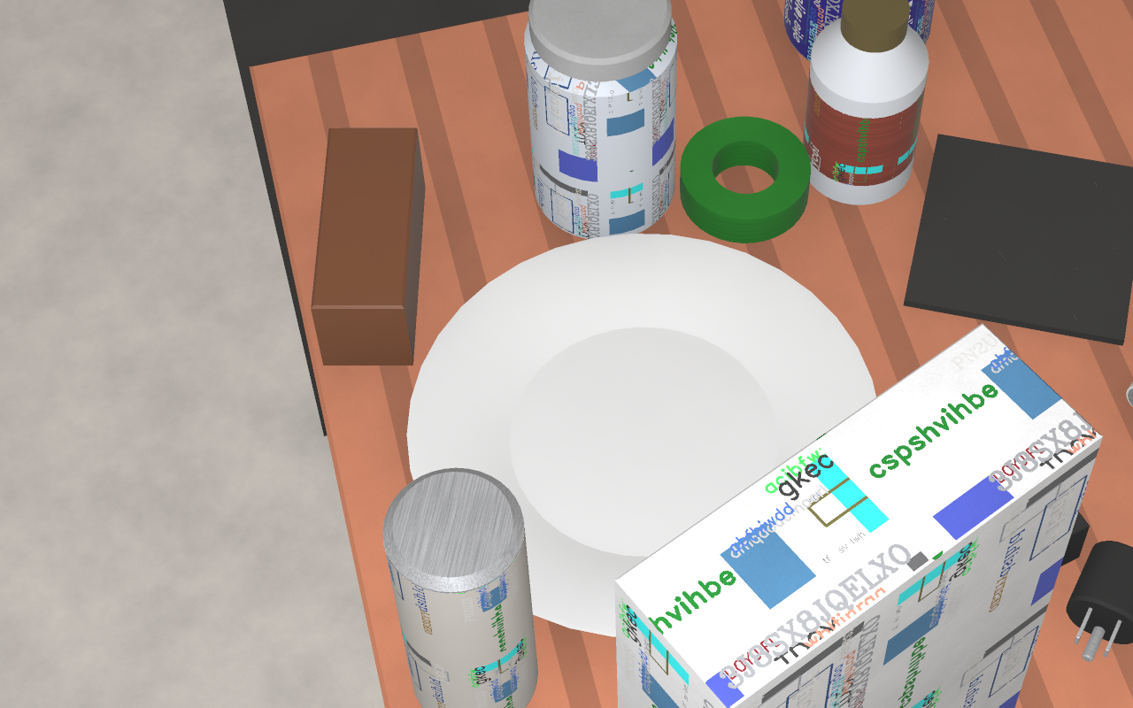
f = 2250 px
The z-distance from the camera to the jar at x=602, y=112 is 99 centimetres.
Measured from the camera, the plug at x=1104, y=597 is 93 centimetres away.
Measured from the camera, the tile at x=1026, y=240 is 106 centimetres away.
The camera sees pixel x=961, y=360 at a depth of 75 centimetres.
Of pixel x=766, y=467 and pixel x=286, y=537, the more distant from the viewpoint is pixel x=286, y=537.
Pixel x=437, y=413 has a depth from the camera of 101 centimetres.
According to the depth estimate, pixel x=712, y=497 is 99 centimetres from the camera.
